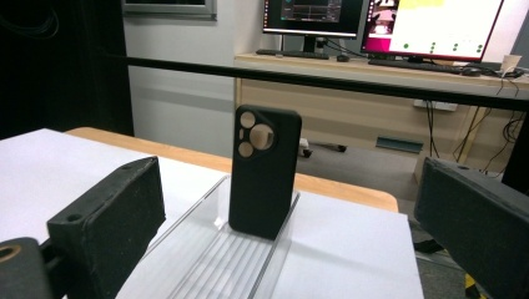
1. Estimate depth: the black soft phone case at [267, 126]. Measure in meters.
0.300m.
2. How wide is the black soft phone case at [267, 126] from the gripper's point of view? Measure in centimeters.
7.4cm.
